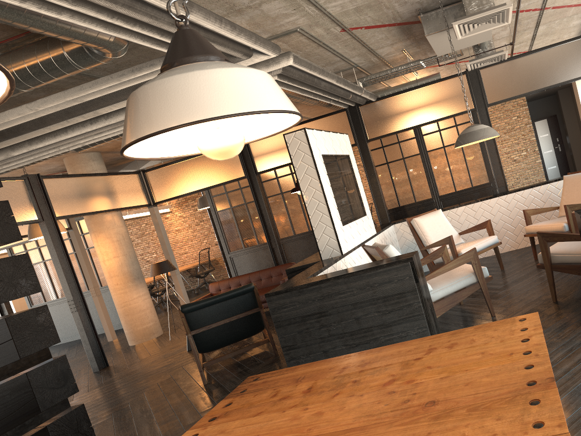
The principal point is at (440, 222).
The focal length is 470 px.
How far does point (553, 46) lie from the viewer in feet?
23.0

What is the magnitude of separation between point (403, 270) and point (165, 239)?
21.6ft

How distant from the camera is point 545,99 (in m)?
14.2

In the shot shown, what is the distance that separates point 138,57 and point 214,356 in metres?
3.29

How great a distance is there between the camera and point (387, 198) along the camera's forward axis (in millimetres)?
8724

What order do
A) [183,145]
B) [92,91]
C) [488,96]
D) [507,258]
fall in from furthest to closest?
1. [488,96]
2. [507,258]
3. [92,91]
4. [183,145]

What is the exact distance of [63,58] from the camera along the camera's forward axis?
130 inches

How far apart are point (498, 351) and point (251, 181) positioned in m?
7.34

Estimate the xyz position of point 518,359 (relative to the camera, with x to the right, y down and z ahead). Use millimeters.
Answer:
(224, 388, 1338)

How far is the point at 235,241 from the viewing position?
362 inches

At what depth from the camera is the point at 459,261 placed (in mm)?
4084

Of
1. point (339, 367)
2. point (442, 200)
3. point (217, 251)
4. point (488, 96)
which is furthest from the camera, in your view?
point (217, 251)

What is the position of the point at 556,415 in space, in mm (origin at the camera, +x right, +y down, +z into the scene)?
(251, 415, 1016)

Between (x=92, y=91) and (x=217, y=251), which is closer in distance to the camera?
(x=92, y=91)

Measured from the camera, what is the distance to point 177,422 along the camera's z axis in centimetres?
376

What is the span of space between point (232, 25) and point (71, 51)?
110 centimetres

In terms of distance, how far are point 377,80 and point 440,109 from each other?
109 centimetres

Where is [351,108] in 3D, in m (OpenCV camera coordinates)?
(-1.42, -1.82, 7.51)

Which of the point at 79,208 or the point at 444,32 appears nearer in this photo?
the point at 444,32

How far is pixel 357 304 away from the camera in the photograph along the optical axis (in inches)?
137

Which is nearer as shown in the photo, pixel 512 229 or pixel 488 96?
pixel 512 229

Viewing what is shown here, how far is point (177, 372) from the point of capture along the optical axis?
5.25m

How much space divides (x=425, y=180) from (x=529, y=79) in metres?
2.57
